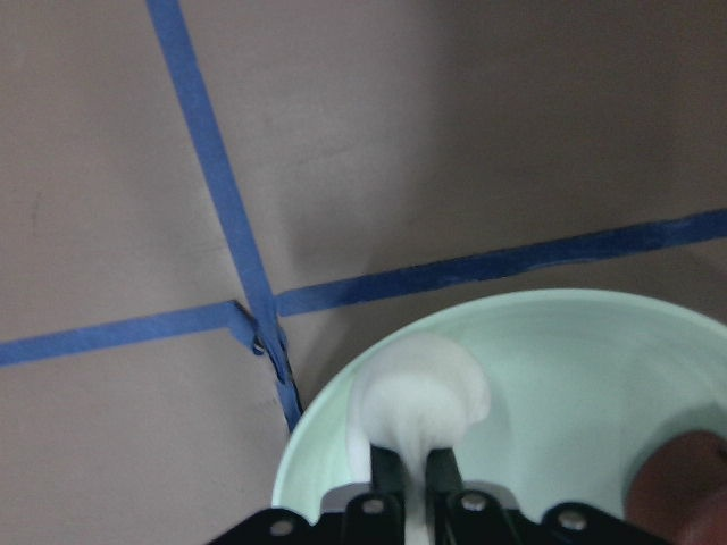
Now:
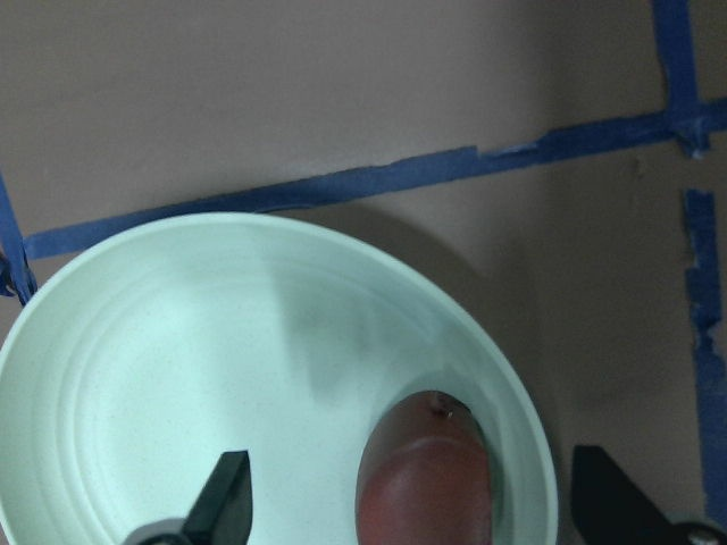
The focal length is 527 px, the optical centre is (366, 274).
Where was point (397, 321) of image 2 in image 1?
[680, 369]
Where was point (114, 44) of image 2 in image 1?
[396, 99]
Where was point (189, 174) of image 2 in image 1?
[466, 230]
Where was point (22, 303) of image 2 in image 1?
[268, 359]
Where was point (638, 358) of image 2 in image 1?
out of view
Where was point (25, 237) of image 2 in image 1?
[276, 295]
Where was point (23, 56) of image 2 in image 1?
[287, 110]
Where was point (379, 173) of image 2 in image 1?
[672, 227]
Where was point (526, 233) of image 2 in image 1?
out of view
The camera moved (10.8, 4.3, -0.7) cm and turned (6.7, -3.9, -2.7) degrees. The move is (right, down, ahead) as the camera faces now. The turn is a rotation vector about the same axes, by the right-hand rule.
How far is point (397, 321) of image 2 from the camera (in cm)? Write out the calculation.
In image 1: (680, 369)
Lens distortion: small
Corrected for the turn = (680, 369) rotated by (-6.7, 3.9, 2.7) degrees = (735, 457)
Disparity in x = 735 - 397 = 338 px
Pixels from centre = 735 - 366 = 369 px
Depth = (focal length × move right - pixels from centre × move ahead) / disparity = (527 × 10.8 - 369 × (-0.7)) / 338 = (5691.6 - (-258.3)) / 338 = 5949.9 / 338 = 17.6 cm
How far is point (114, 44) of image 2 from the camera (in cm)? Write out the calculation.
In image 1: (396, 99)
Lens distortion: small
Corrected for the turn = (396, 99) rotated by (-6.7, 3.9, 2.7) degrees = (437, 167)
Disparity in x = 437 - 114 = 323 px
Pixels from centre = 437 - 366 = 71 px
Depth = (focal length × move right - pixels from centre × move ahead) / disparity = (527 × 10.8 - 71 × (-0.7)) / 323 = (5691.6 - (-49.7)) / 323 = 5741.3 / 323 = 17.8 cm
